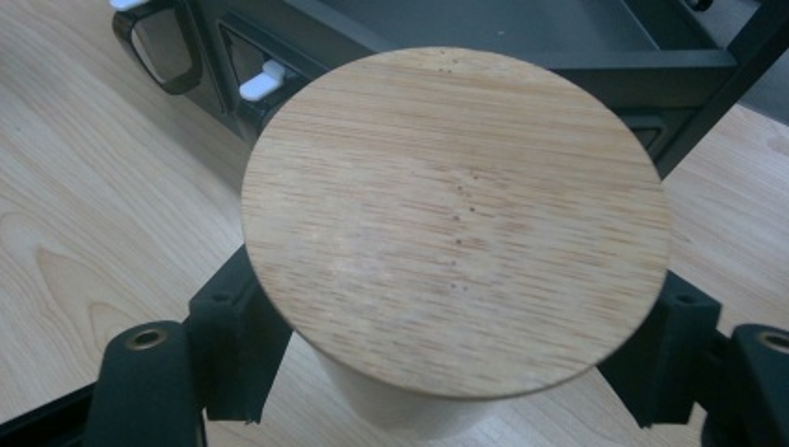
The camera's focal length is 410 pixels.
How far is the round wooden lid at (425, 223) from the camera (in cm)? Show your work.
Physical size ≈ 6.4 cm
Edge pixels: (244, 223), (668, 223)
Size in the image = 668 - 244 = 424 px
Depth = focal length × physical size / size in the image = 410 × 6.4 / 424 = 6.2 cm
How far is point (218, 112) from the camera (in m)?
0.268
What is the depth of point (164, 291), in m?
0.219
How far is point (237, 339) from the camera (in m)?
0.066
